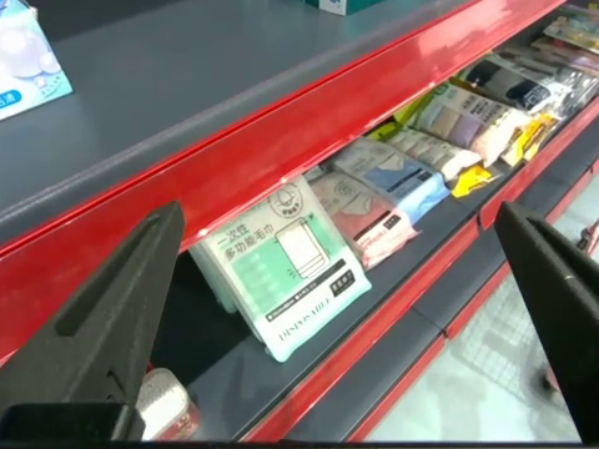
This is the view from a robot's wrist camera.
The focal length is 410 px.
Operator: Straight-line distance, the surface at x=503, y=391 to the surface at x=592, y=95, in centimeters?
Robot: 73.4
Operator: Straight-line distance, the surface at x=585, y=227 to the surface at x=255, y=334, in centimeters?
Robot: 115.7
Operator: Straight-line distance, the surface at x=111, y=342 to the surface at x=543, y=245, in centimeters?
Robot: 10.6
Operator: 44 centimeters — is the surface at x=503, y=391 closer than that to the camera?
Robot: no
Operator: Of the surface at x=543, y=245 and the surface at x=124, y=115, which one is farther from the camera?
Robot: surface at x=124, y=115
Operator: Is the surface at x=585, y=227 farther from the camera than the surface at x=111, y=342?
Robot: yes
